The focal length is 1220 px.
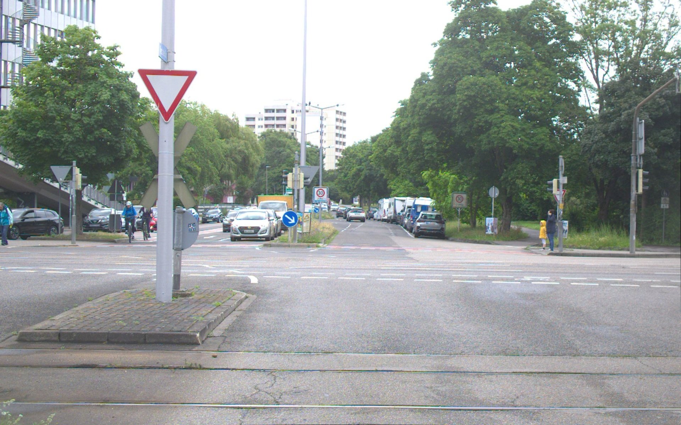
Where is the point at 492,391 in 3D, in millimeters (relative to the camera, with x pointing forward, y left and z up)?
(10445, -1325, -1568)

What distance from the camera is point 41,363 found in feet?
38.8

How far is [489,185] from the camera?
68.2m

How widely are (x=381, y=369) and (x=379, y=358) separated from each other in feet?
3.15

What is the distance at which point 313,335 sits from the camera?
14.4 metres

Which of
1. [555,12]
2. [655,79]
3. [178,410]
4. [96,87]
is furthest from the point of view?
[555,12]

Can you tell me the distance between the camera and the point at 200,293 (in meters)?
18.1

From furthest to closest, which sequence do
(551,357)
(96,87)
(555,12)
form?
(555,12), (96,87), (551,357)

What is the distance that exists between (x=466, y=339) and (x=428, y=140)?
53.4 m

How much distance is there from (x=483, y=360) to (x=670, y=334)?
10.3 ft

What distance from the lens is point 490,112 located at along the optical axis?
211 ft

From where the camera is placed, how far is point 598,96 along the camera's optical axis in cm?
7126

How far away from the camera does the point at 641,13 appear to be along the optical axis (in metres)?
65.1

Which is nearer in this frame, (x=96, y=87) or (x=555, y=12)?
(x=96, y=87)

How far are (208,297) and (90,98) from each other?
33706 mm

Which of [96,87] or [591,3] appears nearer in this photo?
[96,87]

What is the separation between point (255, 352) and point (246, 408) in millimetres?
3608

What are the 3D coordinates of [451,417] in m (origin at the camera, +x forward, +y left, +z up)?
(9.31, -0.87, -1.59)

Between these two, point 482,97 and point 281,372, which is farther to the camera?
point 482,97

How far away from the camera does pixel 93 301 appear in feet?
57.9

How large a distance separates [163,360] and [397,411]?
360 centimetres

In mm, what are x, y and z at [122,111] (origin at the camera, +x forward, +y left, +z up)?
(52813, 9364, 4186)

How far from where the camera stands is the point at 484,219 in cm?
7938
